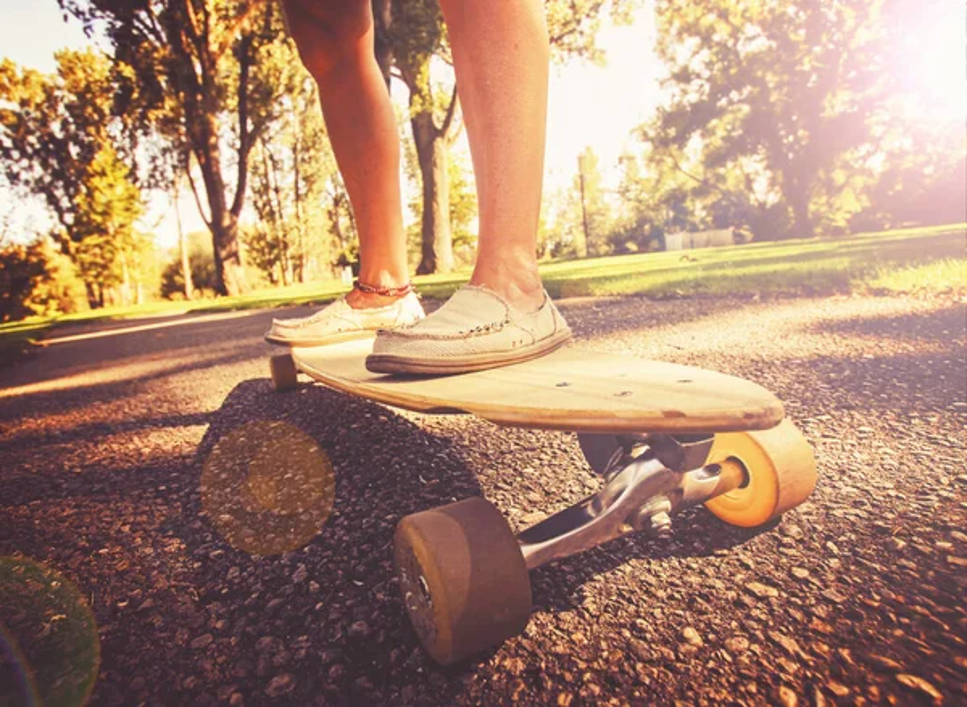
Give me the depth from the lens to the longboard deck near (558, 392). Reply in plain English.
50.5 cm from the camera.
